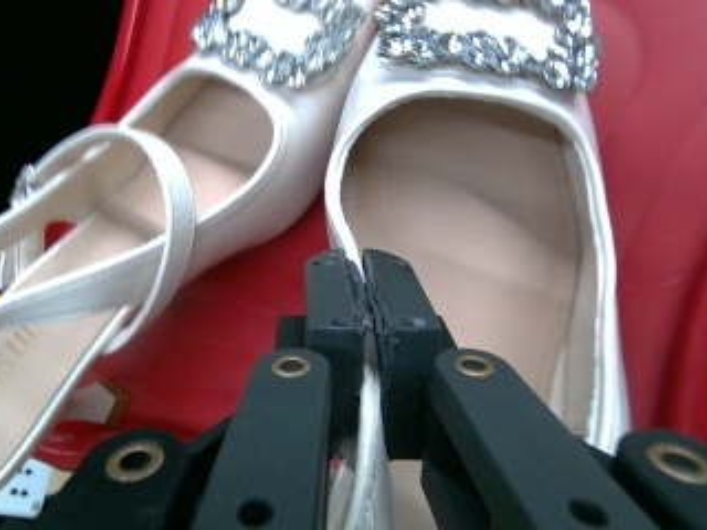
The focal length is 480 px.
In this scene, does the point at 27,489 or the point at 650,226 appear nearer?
the point at 650,226

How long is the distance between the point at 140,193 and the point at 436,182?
109 millimetres

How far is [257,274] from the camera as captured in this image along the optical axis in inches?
7.59

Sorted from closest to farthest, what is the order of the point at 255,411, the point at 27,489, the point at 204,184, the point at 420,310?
the point at 255,411
the point at 420,310
the point at 204,184
the point at 27,489

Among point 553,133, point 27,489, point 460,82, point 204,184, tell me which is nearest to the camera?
point 460,82

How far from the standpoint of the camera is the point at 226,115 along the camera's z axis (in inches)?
7.28

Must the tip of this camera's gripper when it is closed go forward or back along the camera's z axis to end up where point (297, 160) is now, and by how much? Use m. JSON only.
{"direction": "forward", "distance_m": 0.044}

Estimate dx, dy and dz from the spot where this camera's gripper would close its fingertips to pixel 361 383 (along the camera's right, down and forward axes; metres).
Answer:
(0.002, 0.014, -0.027)

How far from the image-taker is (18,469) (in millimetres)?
140

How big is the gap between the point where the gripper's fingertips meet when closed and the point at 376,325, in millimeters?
24

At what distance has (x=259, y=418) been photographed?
6.1 cm

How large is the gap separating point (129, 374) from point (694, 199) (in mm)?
217

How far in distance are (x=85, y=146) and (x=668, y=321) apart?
7.35 inches

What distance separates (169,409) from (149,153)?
11.8cm

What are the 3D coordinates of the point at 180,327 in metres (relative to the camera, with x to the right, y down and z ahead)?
(-0.074, 0.027, 0.200)

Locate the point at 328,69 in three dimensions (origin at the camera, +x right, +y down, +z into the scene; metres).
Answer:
(-0.008, -0.063, 0.155)

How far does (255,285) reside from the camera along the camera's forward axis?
0.634ft

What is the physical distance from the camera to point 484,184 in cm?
16.5

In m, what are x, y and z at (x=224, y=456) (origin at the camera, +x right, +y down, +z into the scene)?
(-0.015, 0.022, 0.054)

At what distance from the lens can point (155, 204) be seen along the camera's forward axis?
174 millimetres

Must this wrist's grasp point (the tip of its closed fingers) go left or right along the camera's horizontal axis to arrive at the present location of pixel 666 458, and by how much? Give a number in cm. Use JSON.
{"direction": "right", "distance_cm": 3.7}

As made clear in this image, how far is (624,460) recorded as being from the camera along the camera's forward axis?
2.31 inches

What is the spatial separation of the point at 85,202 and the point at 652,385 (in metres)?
0.19

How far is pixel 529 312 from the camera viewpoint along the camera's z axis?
155mm

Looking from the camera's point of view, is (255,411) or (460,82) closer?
(255,411)

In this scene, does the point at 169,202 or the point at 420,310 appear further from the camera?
the point at 169,202

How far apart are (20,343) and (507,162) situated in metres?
0.17
